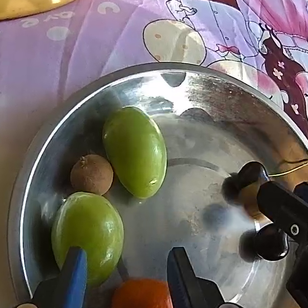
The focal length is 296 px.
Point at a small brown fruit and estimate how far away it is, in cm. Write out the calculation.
Location: (91, 175)
Edges: (71, 169), (114, 177)
Apparent size = √((114 - 71)² + (177 - 169)²) = 44 px
Physical size ≈ 2.6 cm
Depth = focal length × physical size / apparent size = 296 × 2.6 / 44 = 17.5 cm
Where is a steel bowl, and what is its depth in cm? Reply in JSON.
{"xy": [222, 81], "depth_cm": 20.1}
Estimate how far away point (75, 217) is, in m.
0.150
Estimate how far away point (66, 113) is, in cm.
16.6
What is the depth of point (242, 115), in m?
0.217
